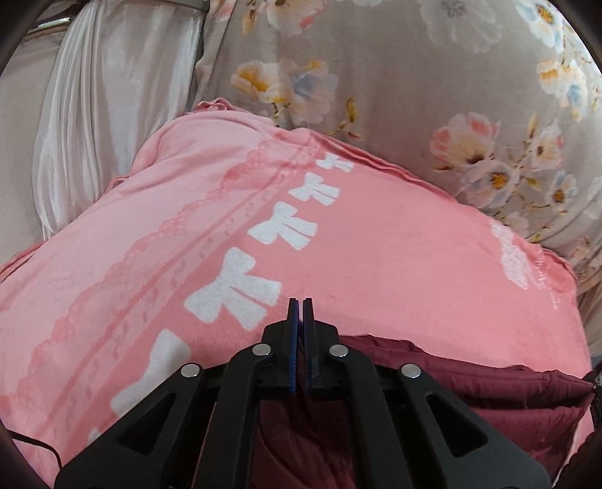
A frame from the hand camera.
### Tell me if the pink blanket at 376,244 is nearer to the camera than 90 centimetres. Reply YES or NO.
YES

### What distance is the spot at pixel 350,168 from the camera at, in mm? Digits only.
560

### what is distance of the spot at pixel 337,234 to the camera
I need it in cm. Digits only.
38.6

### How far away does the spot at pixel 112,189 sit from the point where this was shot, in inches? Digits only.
13.2

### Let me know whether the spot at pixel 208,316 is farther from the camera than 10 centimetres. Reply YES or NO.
YES

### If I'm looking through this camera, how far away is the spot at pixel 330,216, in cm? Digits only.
42.2

